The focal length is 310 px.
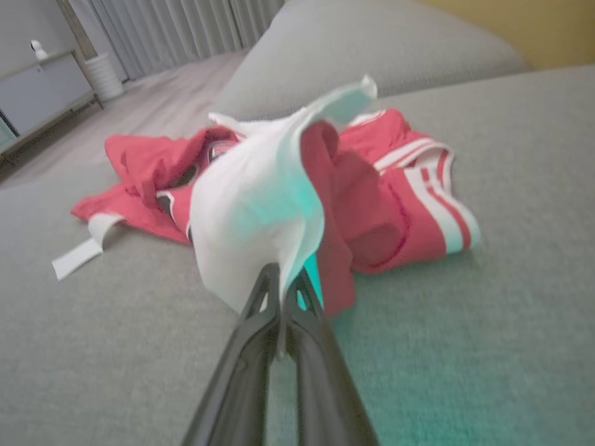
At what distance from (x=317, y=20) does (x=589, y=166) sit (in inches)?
38.16

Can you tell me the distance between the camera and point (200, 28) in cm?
318.7

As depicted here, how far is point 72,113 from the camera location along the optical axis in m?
2.658

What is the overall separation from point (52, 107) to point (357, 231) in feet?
9.225

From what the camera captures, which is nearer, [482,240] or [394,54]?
[482,240]

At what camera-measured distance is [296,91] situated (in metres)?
0.528

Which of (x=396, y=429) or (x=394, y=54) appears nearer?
(x=396, y=429)

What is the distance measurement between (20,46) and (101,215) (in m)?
3.134

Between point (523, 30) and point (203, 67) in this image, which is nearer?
point (523, 30)

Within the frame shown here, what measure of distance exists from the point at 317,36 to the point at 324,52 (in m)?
0.170

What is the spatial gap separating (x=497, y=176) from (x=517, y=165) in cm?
1.7

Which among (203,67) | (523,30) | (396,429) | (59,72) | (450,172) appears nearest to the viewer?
(396,429)

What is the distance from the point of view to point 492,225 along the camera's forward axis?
15.6cm

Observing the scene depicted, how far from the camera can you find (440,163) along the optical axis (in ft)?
0.645

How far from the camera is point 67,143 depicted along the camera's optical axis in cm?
203.3

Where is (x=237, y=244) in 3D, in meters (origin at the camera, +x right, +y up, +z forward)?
(-0.020, -0.007, 0.102)

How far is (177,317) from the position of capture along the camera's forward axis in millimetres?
151

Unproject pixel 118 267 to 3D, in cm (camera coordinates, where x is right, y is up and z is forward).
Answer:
(-11.7, -2.9, 19.0)

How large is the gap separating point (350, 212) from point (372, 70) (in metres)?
0.454

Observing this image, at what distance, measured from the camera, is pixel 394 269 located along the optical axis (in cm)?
14.7

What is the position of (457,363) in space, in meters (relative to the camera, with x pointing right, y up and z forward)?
(0.059, -0.052, 0.112)

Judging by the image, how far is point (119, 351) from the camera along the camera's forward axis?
14.3 centimetres

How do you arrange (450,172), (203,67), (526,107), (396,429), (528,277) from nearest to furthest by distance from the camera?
1. (396,429)
2. (528,277)
3. (450,172)
4. (526,107)
5. (203,67)
